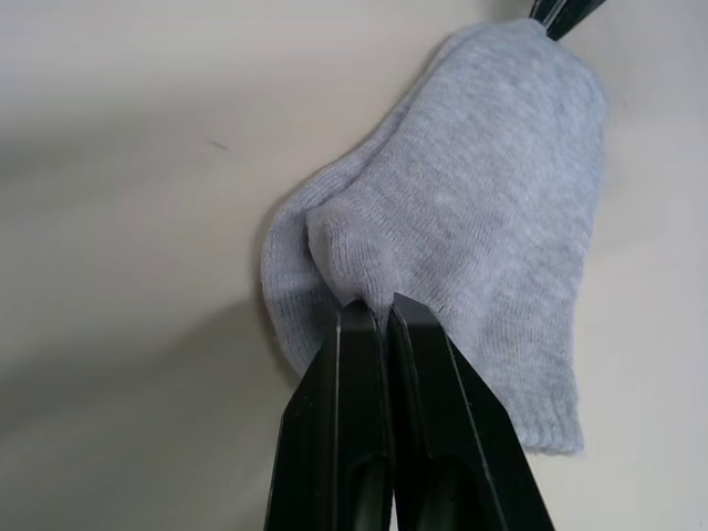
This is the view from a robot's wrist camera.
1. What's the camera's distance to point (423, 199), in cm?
Around 12 centimetres
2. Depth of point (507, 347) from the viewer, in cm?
Around 12 centimetres
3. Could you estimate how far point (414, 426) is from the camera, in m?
Around 0.06 metres
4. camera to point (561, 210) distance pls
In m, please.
Around 0.15 metres
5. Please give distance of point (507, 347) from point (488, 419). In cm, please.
Around 6 centimetres
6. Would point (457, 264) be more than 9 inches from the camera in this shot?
No
